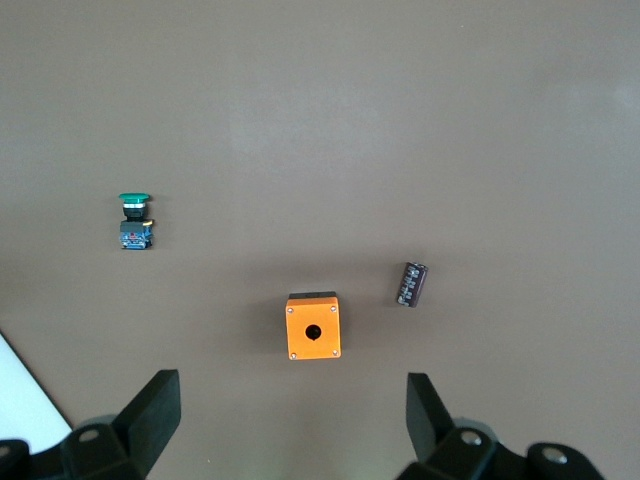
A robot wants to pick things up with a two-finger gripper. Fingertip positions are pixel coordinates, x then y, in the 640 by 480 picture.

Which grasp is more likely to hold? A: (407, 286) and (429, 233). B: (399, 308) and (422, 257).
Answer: B

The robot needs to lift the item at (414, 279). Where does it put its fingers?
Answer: [[395, 278], [426, 287]]

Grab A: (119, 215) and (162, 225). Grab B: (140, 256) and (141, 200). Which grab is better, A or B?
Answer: A

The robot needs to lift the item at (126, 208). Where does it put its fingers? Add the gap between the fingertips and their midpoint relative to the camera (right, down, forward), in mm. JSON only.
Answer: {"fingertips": [[120, 219], [160, 221]], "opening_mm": 58, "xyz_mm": [-263, -30, 558]}

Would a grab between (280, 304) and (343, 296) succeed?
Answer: Yes

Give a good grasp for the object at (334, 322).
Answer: [[282, 325], [345, 321]]

